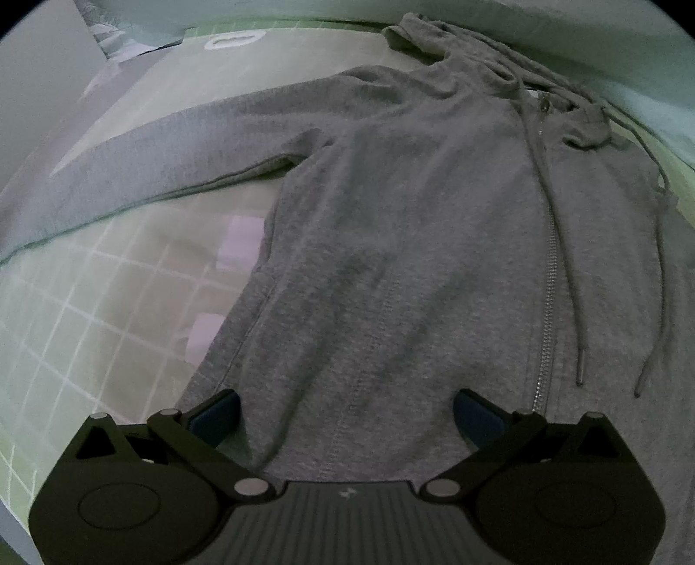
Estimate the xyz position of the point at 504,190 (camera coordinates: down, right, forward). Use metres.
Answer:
(-0.084, 0.109, 0.192)

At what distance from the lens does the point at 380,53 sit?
0.970ft

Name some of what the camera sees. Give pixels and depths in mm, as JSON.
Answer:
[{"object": "green gridded mat", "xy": [78, 313], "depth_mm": 171}, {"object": "grey zip-up hoodie", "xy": [391, 244], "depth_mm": 171}]

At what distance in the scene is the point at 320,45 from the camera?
0.310 metres

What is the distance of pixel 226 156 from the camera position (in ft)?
0.720

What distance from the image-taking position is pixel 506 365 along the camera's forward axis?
0.148m

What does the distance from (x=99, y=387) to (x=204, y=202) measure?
140mm

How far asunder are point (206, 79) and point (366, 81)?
0.674 feet

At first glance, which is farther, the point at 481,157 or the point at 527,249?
the point at 481,157

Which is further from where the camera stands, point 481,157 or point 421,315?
point 481,157

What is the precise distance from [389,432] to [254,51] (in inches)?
17.97

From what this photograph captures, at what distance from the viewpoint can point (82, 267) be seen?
186 mm

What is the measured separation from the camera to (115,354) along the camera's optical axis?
0.522 ft

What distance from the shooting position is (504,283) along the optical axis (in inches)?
6.49

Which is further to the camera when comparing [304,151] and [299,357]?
[304,151]

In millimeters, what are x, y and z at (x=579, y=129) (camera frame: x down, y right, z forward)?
(-181, 230, 219)

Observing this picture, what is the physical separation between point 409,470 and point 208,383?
10.2 centimetres

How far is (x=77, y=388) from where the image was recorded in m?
0.150
